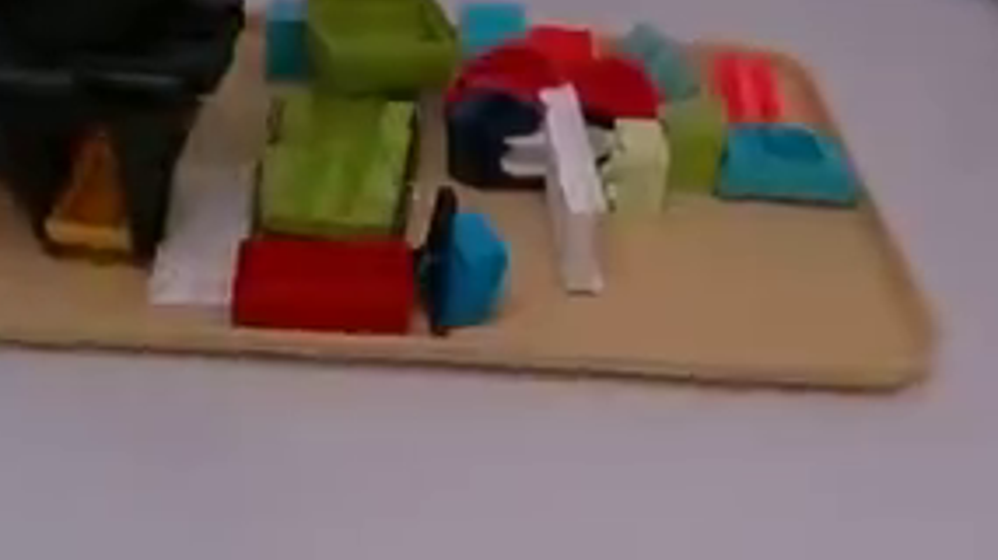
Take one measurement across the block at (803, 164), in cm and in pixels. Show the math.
Real span ≈ 5.7 cm
Edges: (728, 159), (853, 168)
Span in pixels = sqrt((853 - 728)^2 + (168 - 159)^2) = 125 px
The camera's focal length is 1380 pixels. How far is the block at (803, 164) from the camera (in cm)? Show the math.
Depth = focal length * real span / span in pixels = 1380 * 5.7 / 125 = 62.9 cm
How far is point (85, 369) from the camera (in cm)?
48.1
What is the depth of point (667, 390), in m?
0.50
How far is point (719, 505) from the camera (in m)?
0.45
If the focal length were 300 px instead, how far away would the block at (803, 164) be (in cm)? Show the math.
Depth = focal length * real span / span in pixels = 300 * 5.7 / 125 = 13.7 cm
